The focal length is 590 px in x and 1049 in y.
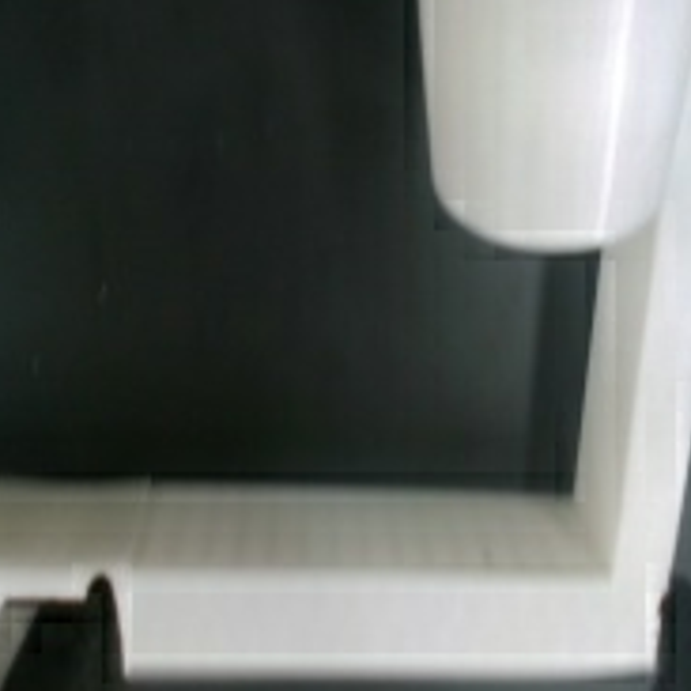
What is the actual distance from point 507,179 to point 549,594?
88 millimetres

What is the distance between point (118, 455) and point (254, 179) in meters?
0.07

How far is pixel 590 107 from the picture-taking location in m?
0.12

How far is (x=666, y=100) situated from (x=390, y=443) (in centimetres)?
10.7

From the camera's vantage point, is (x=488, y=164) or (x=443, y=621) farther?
(x=443, y=621)

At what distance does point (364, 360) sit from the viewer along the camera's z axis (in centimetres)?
20.1

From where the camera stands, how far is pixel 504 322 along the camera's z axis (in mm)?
201

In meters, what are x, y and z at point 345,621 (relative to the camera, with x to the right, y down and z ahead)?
(0.000, 0.048, 0.185)

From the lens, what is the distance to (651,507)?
18.7 centimetres

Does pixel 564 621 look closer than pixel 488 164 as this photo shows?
No

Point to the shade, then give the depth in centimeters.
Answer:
[545, 81], 12.5 centimeters

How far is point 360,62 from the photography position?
0.596 feet

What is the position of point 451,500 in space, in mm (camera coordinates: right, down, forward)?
(36, 30, 204)

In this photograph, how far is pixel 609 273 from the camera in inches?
7.60

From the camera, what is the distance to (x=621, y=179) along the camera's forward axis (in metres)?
0.13

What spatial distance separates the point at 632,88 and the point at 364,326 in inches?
3.74

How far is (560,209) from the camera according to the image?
13.4 centimetres
